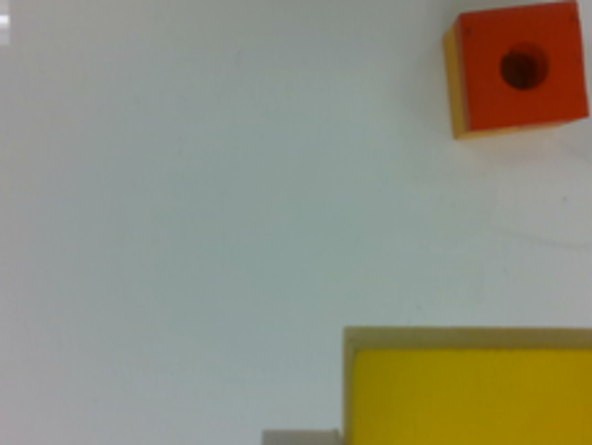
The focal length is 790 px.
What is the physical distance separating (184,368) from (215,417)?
0.022 meters

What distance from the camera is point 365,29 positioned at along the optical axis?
0.300 meters

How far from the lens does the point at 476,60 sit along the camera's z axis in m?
0.273

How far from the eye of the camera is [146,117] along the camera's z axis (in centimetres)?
30.1

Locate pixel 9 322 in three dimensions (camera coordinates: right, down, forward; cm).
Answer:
(-10.9, 3.8, 30.3)

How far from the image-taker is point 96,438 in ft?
0.995

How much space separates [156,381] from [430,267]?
0.372 feet

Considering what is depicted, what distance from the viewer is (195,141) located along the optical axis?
30.1cm

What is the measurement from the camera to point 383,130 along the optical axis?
30.1cm

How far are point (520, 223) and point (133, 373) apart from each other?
0.520 feet

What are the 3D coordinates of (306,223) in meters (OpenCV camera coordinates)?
(0.004, 0.000, 0.302)

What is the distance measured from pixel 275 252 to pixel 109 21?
0.348ft

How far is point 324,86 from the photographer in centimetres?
30.1

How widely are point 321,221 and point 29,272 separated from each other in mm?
113

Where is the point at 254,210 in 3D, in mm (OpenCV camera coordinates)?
(-16, -4, 301)

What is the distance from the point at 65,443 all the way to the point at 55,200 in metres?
0.093

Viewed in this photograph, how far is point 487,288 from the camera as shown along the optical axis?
302mm

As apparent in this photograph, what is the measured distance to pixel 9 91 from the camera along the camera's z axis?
0.988ft
